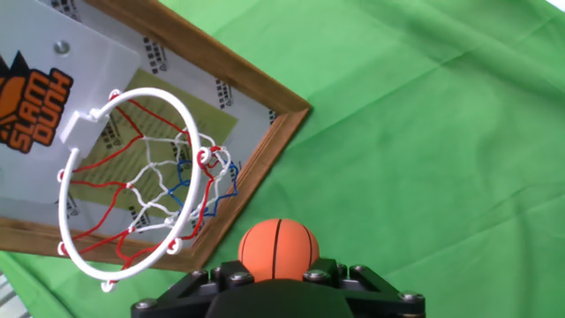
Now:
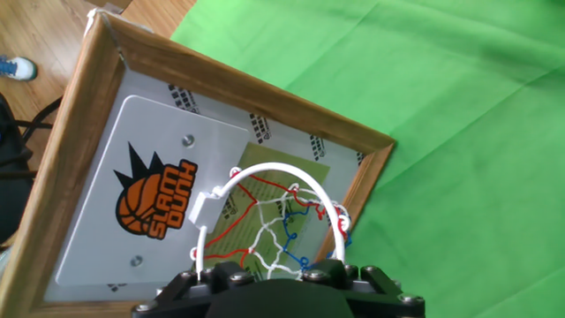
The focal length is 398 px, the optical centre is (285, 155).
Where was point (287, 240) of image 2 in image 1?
[176, 185]
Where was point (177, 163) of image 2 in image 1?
[47, 71]
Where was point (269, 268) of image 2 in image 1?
[145, 205]
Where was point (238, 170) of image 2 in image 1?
[118, 93]
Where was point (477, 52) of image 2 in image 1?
[401, 26]
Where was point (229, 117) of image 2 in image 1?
[117, 35]
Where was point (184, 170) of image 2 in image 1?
[55, 80]
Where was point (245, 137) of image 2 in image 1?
[135, 61]
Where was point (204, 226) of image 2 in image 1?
[76, 148]
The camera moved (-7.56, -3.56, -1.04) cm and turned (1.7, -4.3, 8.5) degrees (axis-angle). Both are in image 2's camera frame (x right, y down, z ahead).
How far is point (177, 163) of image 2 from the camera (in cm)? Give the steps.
Same point in image 1: (47, 71)
Lens distortion: small
Corrected for the turn = (47, 71) rotated by (-1.7, 4.3, -8.5) degrees = (78, 119)
Shift in x = 78 - 177 = -99 px
Pixels from centre = 78 - 285 = -207 px
Depth = (focal length * move right - pixels from centre * move ahead) / shift = (398 * (-7.56) - (-207) * (-1.04)) / (-99) = (-3008.88 - 215.28) / (-99) = -3224.16 / (-99) = 32.6 cm
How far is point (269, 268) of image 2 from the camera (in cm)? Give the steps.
Same point in image 1: (145, 205)
Lens distortion: small
Corrected for the turn = (145, 205) rotated by (-1.7, 4.3, -8.5) degrees = (187, 233)
Shift in x = 187 - 269 = -82 px
Pixels from centre = 187 - 285 = -98 px
Depth = (focal length * move right - pixels from centre * move ahead) / shift = (398 * (-7.56) - (-98) * (-1.04)) / (-82) = (-3008.88 - 101.92) / (-82) = -3110.8 / (-82) = 37.9 cm
